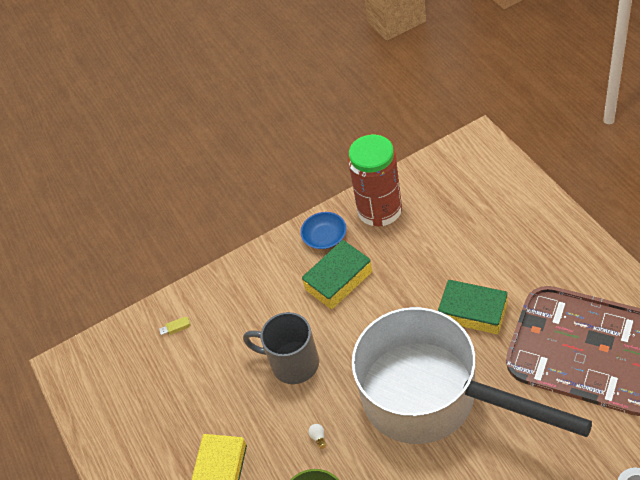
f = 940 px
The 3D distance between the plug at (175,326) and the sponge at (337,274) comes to 0.3 m.
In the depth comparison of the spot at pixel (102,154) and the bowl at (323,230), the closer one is the bowl at (323,230).
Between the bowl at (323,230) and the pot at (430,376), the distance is 0.3 m.
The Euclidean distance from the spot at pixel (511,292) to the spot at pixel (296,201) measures 1.1 m.
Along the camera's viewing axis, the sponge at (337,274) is 1.5 m out.
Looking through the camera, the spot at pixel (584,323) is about 1.4 m away.
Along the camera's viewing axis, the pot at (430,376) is 1.4 m out.
